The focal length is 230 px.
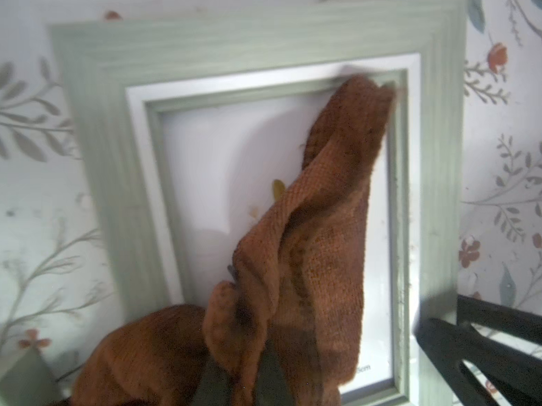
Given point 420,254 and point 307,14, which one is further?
point 420,254

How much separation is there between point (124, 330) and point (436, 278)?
13.9cm

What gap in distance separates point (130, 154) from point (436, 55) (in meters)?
0.122

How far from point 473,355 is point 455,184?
2.67 inches

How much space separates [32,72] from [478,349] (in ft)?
0.667

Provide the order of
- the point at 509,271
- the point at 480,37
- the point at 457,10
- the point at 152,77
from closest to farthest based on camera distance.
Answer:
the point at 152,77
the point at 457,10
the point at 480,37
the point at 509,271

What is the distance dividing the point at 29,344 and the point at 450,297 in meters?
0.197

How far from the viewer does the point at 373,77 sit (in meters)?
0.094

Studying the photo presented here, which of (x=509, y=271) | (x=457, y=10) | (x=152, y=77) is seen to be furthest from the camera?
(x=509, y=271)

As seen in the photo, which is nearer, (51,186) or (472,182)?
(51,186)

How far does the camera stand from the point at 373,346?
13.1cm

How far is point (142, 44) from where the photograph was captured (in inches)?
2.85

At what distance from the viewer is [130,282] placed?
0.275ft

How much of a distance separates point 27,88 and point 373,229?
0.154 m

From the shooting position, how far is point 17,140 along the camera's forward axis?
3.16 inches

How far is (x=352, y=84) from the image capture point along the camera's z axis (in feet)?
0.290

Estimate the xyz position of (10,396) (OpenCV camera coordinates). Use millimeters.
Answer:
(-102, 72, 81)

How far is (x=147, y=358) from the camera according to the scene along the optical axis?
0.082m

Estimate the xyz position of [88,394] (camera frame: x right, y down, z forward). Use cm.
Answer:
(-7.0, 6.9, 8.3)

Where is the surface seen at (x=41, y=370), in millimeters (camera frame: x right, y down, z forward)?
(-102, 70, 94)

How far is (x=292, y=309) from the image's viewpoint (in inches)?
3.61

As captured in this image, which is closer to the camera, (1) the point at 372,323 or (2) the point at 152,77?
(2) the point at 152,77

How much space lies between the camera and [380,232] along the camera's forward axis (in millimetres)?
118
